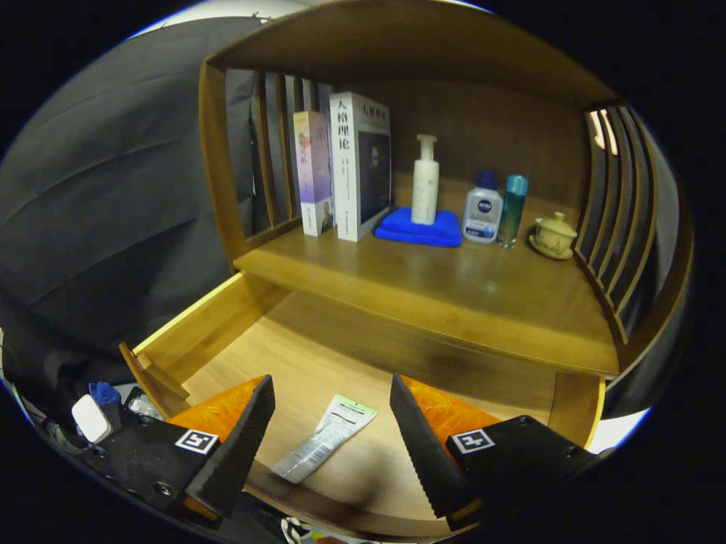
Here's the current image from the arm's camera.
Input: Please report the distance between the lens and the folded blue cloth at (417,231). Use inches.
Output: Maybe 14.6 in.
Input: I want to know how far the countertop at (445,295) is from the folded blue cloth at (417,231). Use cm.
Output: Around 14.7 cm.
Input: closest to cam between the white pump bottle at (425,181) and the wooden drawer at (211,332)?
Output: Closer: the wooden drawer
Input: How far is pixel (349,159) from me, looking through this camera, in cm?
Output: Around 31.0 cm.
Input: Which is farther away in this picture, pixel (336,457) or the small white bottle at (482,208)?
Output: The small white bottle at (482,208).
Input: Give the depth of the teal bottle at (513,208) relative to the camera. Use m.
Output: Roughly 0.335 m.
